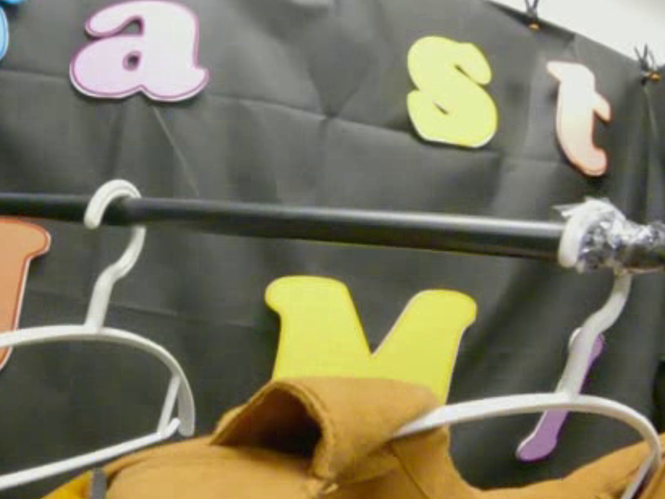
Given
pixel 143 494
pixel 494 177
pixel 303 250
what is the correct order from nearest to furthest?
pixel 143 494 < pixel 303 250 < pixel 494 177

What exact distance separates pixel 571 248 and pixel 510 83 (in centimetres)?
82.6

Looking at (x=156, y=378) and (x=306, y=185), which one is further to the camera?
(x=306, y=185)

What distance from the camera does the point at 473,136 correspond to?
2.809 feet

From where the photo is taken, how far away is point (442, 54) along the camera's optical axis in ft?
2.869

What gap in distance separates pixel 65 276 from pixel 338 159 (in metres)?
0.446

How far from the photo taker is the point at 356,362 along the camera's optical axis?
0.731 metres

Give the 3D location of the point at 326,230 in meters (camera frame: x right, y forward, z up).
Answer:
(-0.003, 0.229, 0.009)

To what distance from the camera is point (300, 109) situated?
2.614 feet

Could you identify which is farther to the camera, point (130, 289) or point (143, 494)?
point (130, 289)

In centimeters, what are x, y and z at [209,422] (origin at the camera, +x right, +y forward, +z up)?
(-15.3, 66.2, -26.5)

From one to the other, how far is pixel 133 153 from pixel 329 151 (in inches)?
11.61

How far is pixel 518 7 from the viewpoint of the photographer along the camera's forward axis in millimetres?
1013

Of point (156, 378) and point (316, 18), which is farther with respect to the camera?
point (316, 18)

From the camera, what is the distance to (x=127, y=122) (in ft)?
2.348

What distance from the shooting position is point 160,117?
73.1 centimetres

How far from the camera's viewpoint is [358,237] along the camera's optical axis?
22.7 cm

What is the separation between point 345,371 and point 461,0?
810 millimetres

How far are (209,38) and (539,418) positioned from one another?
0.914 metres

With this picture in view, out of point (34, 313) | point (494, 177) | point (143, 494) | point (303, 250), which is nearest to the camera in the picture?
point (143, 494)

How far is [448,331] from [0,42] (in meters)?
0.879

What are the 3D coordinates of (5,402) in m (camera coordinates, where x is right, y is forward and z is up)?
(-0.424, 0.579, -0.245)

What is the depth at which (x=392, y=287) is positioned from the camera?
772 mm
